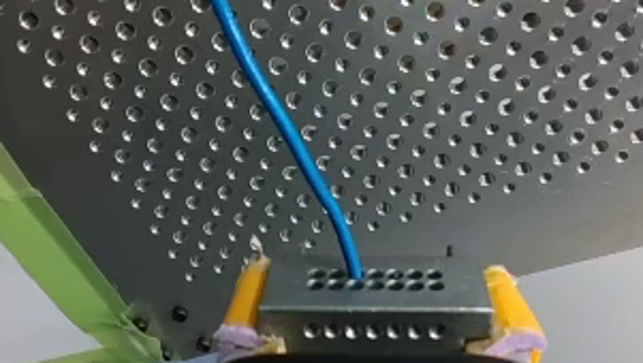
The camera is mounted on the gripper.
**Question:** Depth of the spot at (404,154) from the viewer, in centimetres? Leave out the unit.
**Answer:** 33.5

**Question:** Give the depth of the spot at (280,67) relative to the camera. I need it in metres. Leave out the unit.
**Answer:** 0.317

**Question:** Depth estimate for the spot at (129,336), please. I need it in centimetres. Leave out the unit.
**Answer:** 43.0

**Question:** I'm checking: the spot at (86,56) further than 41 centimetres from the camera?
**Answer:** no

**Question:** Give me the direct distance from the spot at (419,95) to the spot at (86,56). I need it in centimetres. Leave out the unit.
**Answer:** 16.1

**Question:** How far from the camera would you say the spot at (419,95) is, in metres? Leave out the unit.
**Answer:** 0.321

